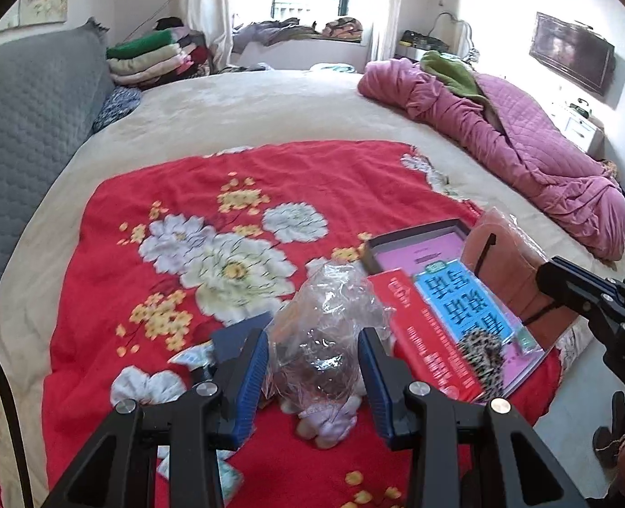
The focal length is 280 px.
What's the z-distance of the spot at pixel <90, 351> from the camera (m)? 0.276
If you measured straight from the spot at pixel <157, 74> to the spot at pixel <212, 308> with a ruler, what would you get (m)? 1.725
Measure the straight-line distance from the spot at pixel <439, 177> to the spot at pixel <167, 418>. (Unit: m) 0.742
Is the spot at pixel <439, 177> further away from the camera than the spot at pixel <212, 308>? yep
